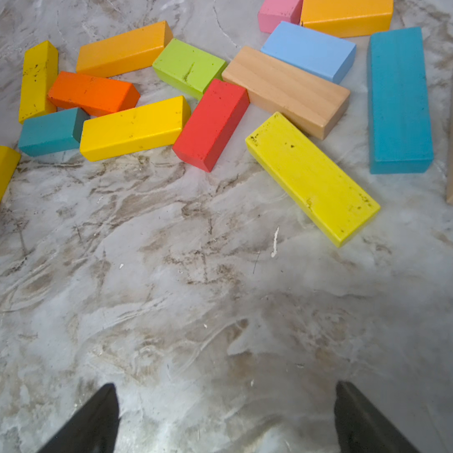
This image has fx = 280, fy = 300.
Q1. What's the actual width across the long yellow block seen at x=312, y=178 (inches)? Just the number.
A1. 1.2

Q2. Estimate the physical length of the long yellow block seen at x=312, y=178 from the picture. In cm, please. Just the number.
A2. 8.8

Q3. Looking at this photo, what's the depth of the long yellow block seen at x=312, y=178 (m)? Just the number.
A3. 0.167

